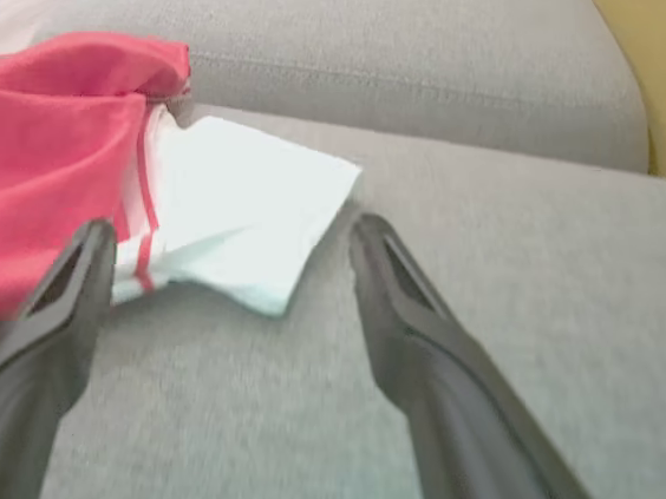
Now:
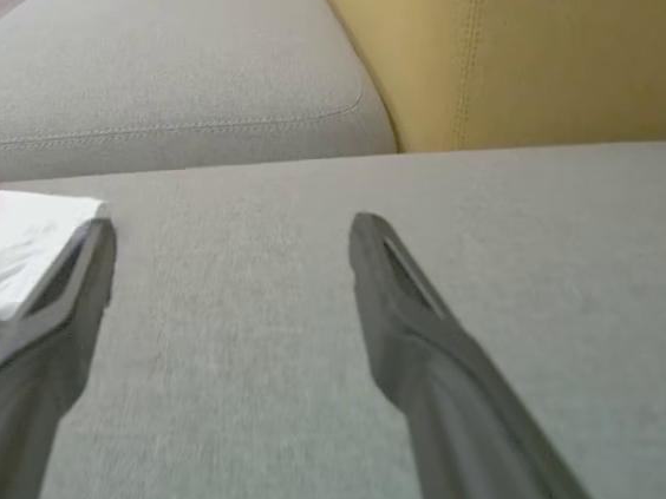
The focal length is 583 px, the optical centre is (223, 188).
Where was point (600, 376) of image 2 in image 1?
out of view
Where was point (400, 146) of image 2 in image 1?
[656, 164]
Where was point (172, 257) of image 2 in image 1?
[455, 271]
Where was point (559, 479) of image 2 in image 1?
on the gripper
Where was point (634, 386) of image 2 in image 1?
out of view
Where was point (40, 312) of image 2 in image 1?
on the gripper
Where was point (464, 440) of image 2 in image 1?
on the gripper
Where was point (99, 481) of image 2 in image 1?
out of view
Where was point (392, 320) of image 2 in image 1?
on the gripper
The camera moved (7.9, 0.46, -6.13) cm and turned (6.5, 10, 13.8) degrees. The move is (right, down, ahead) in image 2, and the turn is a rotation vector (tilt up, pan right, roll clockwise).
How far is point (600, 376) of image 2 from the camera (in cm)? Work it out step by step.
In image 1: out of view, so can't triangulate
Depth by eye: about 20.1 cm
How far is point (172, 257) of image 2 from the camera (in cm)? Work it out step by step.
In image 1: (455, 271)
Lens distortion: small
Corrected for the turn = (455, 271) rotated by (-6.5, -10, -13.8) degrees = (367, 289)
Parallax in x = 367 - 172 = 195 px
Pixels from centre = 367 - 223 = 144 px
Depth = (focal length * move right - pixels from centre * move ahead) / parallax = (583 * 7.9 - 144 * (-6.13)) / 195 = (4605.7 - (-882.72)) / 195 = 5488.42 / 195 = 28.1 cm
